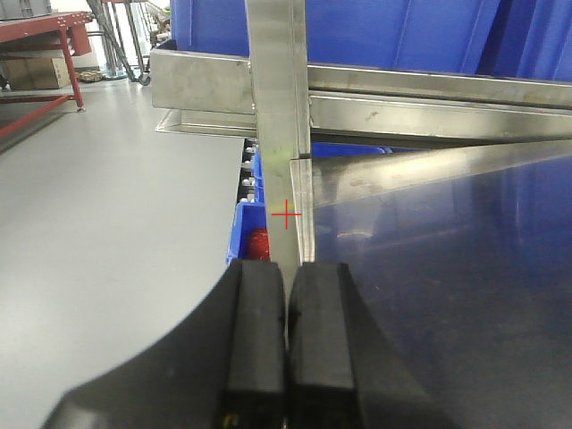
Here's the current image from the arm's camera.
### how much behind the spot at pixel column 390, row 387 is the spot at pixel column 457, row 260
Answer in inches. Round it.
10 inches

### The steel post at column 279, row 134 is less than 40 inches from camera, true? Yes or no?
Yes

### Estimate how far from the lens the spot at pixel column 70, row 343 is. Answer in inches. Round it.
48 inches

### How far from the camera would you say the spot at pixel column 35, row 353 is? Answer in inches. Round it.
47 inches

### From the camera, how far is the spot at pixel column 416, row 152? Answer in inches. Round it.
21 inches

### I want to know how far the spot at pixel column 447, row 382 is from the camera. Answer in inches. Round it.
9 inches

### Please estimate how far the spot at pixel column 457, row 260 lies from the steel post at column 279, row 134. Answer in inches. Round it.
10 inches

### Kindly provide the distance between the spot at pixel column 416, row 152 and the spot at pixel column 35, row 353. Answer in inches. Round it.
45 inches

